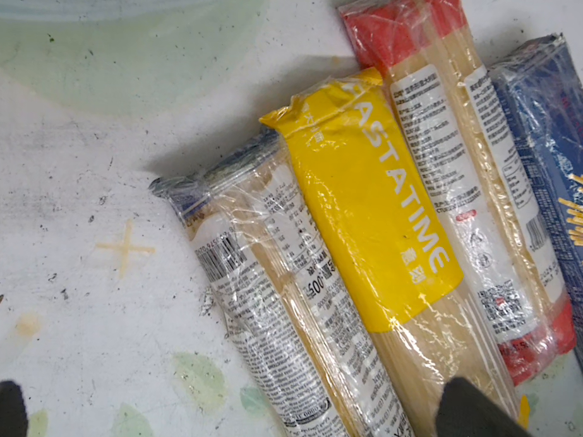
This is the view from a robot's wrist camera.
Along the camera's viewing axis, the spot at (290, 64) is 273 millimetres out.
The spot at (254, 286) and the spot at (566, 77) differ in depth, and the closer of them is the spot at (254, 286).
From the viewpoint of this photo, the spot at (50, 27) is 211 millimetres away.
